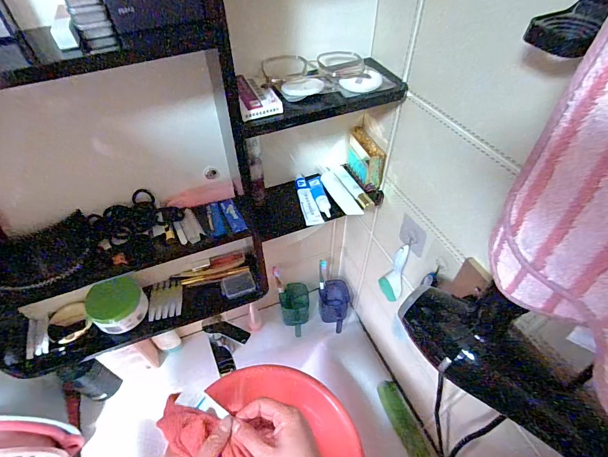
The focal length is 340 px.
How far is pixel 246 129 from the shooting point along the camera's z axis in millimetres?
406

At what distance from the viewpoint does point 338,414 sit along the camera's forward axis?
0.67 meters

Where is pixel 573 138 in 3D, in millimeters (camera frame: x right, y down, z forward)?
(153, -51, 203)

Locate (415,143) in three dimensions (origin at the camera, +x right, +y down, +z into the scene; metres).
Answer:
(0.157, -0.120, 0.496)

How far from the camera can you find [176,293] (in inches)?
25.80

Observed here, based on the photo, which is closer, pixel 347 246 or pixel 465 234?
pixel 465 234

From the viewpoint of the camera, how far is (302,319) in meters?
0.89

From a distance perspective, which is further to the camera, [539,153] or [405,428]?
[405,428]

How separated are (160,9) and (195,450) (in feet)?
1.50

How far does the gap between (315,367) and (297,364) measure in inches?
1.97

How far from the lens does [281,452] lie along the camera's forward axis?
369 mm

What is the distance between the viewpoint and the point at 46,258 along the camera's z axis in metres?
0.47

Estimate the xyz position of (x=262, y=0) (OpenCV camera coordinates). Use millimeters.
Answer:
(-62, -325, 485)

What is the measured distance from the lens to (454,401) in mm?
609

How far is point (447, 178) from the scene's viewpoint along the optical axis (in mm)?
457

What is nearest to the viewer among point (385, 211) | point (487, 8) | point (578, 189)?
point (578, 189)

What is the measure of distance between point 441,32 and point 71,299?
75.3cm

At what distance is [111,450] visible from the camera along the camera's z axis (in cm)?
74.6

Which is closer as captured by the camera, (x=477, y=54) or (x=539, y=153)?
(x=539, y=153)

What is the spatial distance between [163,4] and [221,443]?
0.46 meters

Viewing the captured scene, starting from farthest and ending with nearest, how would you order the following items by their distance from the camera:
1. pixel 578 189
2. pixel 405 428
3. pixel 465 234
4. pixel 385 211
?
pixel 405 428 > pixel 385 211 > pixel 465 234 > pixel 578 189

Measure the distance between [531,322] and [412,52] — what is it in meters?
0.35

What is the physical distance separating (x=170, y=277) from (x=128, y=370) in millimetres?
322
